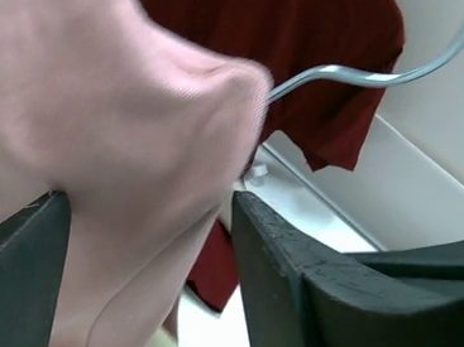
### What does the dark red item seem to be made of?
It seems to be made of soft fabric.

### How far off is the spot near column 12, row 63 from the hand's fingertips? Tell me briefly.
It's 5.5 centimetres.

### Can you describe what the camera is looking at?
A pale pink cloth fills much of the left side, with dark red cloth behind it and a thin, light-coloured rod or wire running off to the upper right. Black gripper parts reach in from the lower edges, and the background is white or pale grey.

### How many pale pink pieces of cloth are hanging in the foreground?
Just one.

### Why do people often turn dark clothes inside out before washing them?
It helps protect the outer side from fading and wear.

